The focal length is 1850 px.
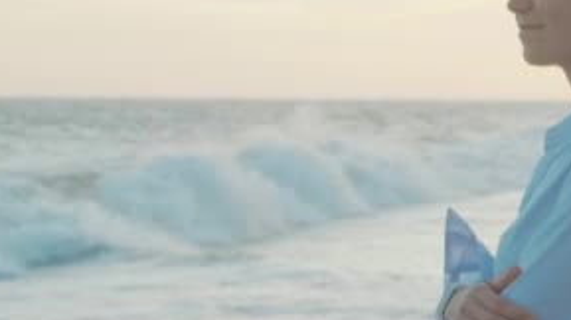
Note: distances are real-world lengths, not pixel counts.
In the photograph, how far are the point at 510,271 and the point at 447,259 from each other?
195 millimetres

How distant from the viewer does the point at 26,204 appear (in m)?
20.4

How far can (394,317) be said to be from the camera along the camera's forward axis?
10785 mm

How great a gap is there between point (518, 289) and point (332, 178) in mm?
22738

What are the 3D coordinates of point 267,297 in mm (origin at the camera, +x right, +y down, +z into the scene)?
(-117, 910, 12291)

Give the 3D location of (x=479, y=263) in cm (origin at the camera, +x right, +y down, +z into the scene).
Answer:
(27, 15, 262)

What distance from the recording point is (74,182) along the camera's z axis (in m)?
24.0

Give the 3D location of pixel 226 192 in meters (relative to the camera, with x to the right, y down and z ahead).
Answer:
(-0.71, 0.39, 22.37)

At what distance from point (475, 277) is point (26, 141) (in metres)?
48.7

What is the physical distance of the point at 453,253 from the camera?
2.64 meters

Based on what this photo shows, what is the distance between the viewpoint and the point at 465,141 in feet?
133

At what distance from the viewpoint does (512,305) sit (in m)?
2.43

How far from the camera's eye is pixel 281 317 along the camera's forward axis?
11002mm

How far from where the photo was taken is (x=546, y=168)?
2.54 meters

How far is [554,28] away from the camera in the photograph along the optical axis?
266cm

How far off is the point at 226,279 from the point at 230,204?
321 inches

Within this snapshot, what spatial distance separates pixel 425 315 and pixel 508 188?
66.2 feet
